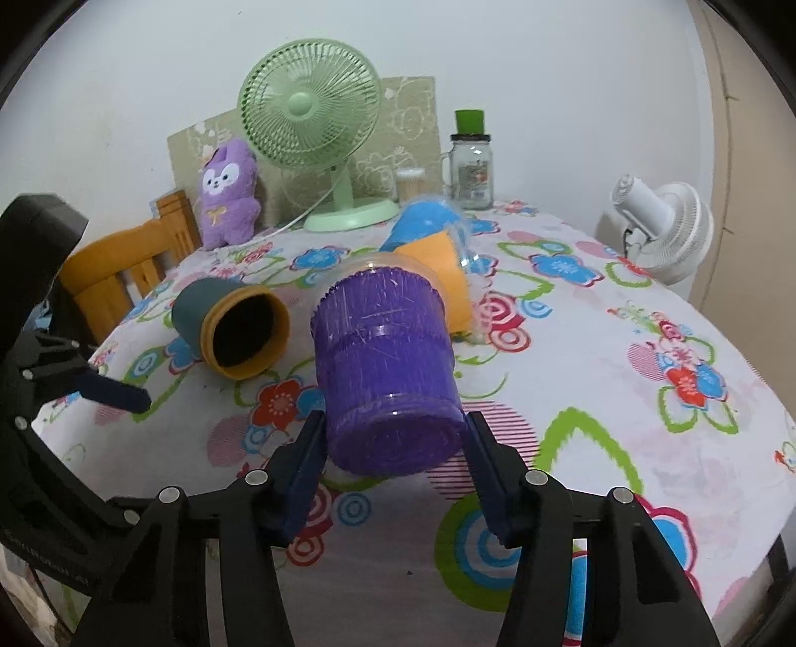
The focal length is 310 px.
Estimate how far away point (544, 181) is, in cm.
60.7
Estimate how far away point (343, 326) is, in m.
0.118
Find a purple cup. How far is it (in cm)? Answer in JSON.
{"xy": [385, 369], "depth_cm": 10.3}
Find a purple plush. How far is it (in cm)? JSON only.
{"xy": [229, 191], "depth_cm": 46.8}
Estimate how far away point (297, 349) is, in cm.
21.8
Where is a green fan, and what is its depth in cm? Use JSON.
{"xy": [314, 129], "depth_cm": 34.0}
